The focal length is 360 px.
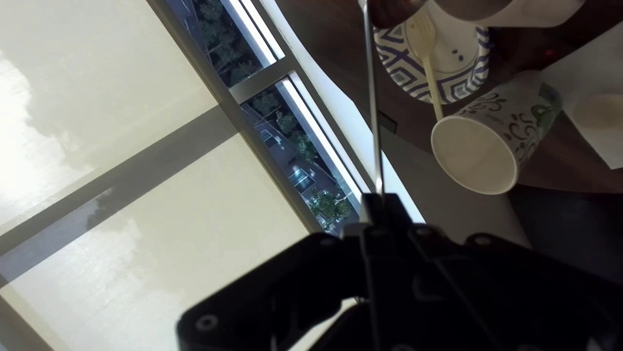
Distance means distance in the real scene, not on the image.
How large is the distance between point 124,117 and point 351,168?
2.118ft

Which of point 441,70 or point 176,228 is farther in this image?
point 176,228

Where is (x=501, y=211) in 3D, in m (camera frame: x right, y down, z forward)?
(0.617, 0.115, 1.179)

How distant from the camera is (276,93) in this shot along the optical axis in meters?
1.109

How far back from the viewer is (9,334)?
2.284 ft

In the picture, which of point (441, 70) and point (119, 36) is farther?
point (119, 36)

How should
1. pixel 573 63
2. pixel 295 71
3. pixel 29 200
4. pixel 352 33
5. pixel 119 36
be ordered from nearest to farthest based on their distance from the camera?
pixel 573 63 → pixel 352 33 → pixel 29 200 → pixel 119 36 → pixel 295 71

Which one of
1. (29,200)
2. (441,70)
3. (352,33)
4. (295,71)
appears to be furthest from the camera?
(295,71)

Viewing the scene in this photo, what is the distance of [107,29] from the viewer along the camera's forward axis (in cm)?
78.9

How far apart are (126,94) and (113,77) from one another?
4.4 cm

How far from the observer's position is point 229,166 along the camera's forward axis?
88.5 cm

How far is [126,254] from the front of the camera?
781mm

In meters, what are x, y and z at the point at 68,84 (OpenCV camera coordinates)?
(-0.517, -0.195, 0.752)

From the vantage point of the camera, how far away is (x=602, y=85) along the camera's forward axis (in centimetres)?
31.5

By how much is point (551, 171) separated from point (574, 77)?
122mm

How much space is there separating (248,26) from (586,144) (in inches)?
37.36

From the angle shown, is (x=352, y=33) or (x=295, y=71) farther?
(x=295, y=71)

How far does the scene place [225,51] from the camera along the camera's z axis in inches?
41.83

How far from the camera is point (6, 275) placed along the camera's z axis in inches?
27.44

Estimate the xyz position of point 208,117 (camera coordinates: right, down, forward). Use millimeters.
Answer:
(-258, -145, 870)

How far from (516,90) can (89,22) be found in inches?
33.30

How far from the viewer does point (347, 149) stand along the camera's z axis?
1.109 meters

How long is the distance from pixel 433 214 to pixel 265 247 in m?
0.497
